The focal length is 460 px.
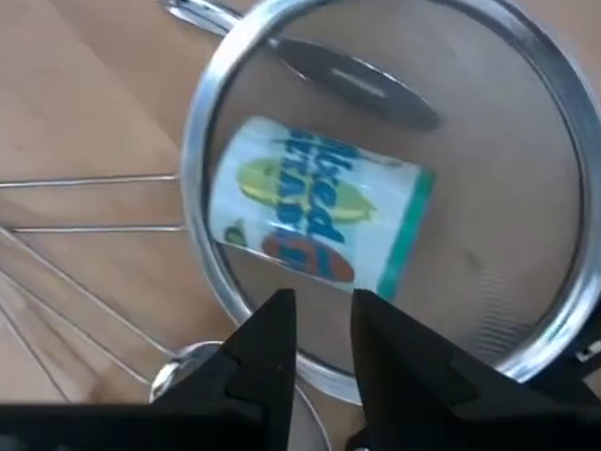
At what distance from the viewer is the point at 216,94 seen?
0.209m

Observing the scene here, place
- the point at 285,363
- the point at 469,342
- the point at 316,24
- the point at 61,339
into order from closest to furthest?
1. the point at 285,363
2. the point at 316,24
3. the point at 469,342
4. the point at 61,339

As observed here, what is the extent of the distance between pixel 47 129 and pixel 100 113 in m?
0.034

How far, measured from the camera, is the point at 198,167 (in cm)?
21.6

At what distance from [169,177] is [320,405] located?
153mm

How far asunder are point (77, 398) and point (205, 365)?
26.6 centimetres

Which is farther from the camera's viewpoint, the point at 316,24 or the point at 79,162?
the point at 79,162

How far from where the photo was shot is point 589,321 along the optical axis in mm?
231

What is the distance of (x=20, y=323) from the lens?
274mm

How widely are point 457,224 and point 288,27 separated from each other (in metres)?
0.130

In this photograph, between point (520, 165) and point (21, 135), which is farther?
point (21, 135)

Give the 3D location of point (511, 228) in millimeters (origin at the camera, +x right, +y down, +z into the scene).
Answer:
(109, 2, 238)

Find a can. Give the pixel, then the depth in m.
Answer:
(320, 217), 0.170 m

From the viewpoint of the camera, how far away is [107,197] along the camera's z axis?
0.829 feet

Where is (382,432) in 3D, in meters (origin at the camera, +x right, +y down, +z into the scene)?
(0.014, 0.036, 0.080)

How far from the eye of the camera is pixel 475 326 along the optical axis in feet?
0.808

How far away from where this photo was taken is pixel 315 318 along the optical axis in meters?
0.250

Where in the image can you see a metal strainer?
[597, 187]

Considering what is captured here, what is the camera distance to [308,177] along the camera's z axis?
0.561 feet
